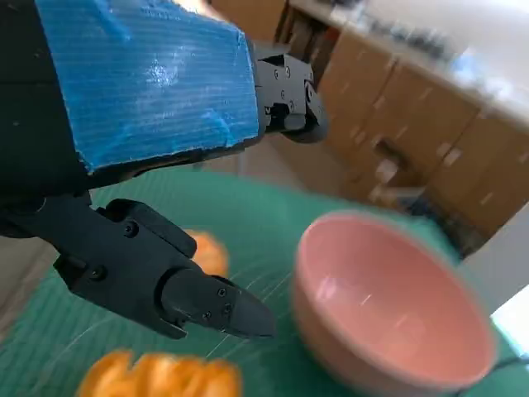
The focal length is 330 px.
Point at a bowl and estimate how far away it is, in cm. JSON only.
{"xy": [384, 313], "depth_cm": 37.7}
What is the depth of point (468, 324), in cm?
32.5
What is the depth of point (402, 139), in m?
2.02
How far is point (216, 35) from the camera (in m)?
0.07
